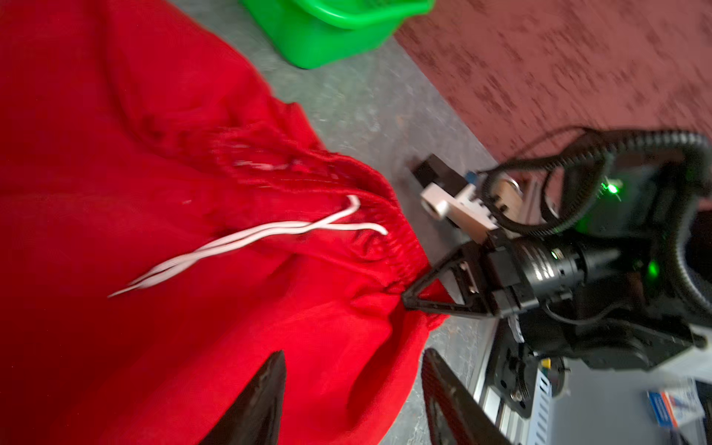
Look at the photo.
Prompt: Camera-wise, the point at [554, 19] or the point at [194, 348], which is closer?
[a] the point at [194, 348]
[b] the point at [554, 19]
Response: a

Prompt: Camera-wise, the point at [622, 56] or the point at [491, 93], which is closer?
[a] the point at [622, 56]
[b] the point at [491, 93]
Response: a

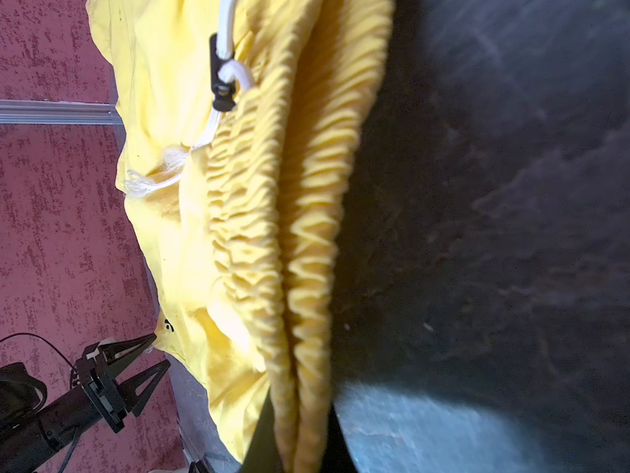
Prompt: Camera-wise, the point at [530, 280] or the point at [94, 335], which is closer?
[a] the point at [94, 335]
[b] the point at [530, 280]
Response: b

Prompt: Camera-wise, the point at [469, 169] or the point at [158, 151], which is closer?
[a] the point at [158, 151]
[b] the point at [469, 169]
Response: b

